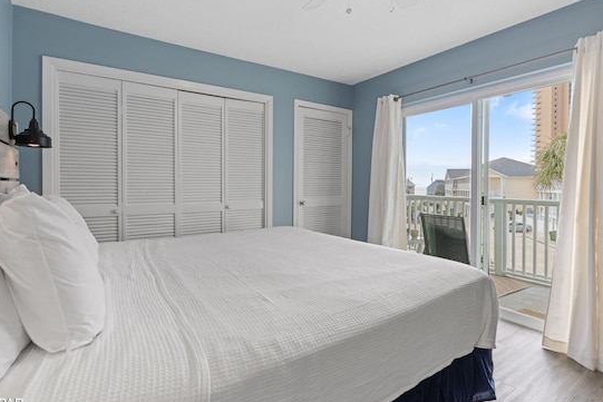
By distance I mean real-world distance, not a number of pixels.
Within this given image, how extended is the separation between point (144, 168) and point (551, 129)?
3.71 metres

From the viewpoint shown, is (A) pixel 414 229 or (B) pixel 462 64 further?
(A) pixel 414 229

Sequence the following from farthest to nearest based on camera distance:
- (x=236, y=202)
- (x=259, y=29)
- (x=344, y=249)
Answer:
1. (x=236, y=202)
2. (x=259, y=29)
3. (x=344, y=249)

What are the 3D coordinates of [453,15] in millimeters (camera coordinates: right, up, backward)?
(1190, 1463, -2325)

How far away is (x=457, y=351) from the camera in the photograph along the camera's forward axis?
4.85 feet

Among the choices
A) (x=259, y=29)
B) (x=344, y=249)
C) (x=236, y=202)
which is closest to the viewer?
(x=344, y=249)

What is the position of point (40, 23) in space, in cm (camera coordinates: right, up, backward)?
(-203, 139, -230)

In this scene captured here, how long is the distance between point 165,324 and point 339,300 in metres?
0.65

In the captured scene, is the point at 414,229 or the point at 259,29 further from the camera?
the point at 414,229

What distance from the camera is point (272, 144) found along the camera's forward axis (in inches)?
137

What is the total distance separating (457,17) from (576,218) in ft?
5.72

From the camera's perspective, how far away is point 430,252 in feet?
10.0

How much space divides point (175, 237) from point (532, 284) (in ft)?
12.3

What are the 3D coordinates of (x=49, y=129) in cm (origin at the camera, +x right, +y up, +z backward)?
(-199, 57, -237)

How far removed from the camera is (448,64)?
2.98 m

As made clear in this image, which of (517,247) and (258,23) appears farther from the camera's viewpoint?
(517,247)

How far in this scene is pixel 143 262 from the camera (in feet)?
5.97

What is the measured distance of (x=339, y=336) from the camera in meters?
1.04

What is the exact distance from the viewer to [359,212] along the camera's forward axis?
4.10 metres

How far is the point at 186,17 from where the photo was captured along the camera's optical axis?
2.37m

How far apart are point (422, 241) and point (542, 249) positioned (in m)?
1.25

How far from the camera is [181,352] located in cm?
86

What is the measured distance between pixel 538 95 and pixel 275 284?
9.53ft
